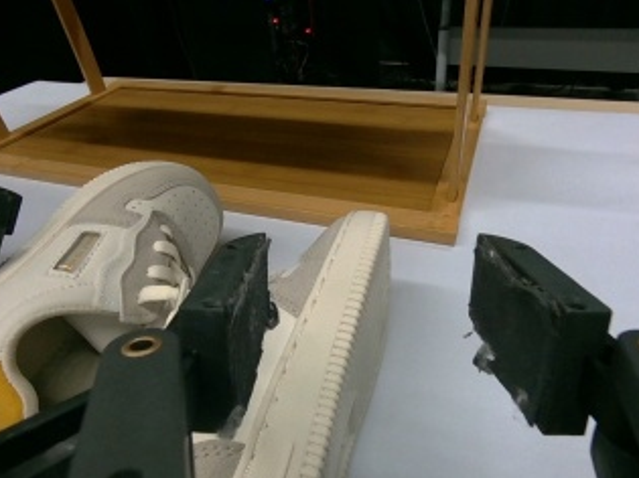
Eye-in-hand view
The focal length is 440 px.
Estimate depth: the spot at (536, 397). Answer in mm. around 76mm
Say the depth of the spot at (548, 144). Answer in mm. around 366mm
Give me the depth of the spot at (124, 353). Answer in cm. around 7cm
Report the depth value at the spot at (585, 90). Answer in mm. around 1862mm
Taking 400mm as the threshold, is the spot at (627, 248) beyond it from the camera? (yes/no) no
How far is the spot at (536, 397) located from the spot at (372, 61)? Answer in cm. around 212cm
